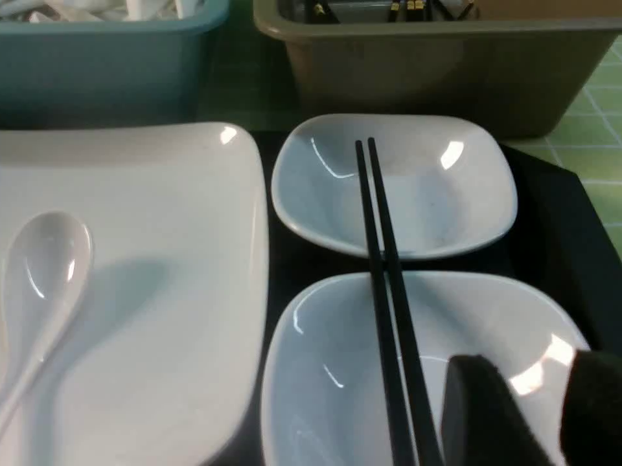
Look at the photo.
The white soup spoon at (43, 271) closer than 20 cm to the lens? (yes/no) no
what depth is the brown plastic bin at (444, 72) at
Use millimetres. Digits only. 347
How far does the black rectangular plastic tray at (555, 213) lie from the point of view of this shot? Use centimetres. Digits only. 30.0
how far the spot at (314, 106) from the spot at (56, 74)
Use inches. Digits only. 6.1
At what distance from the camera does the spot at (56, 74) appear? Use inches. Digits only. 14.0
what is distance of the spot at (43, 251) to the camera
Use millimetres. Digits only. 322
